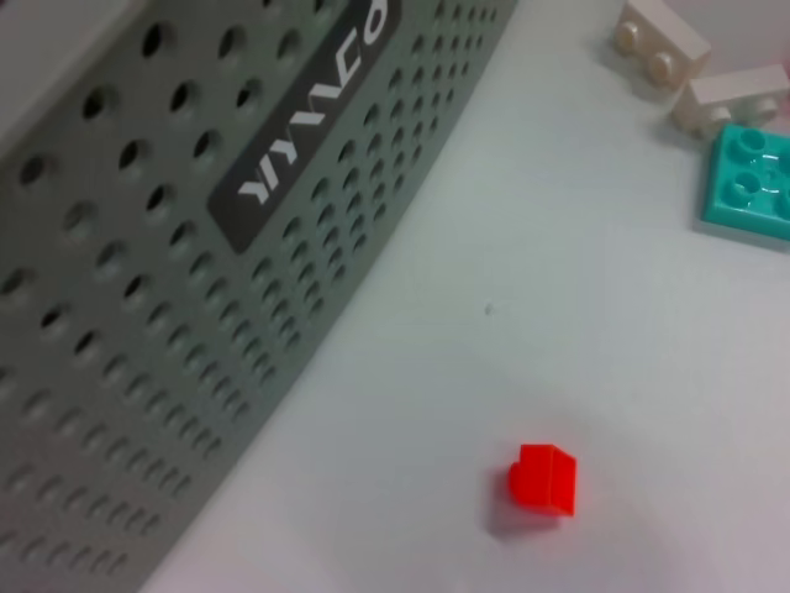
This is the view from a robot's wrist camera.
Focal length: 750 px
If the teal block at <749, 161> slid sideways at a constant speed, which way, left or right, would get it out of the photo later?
left
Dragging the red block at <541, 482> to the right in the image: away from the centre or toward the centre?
away from the centre
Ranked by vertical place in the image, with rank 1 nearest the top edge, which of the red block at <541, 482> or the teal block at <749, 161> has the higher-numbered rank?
the red block
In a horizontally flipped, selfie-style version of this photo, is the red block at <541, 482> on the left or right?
left
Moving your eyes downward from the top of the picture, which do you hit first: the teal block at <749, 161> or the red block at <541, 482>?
the teal block
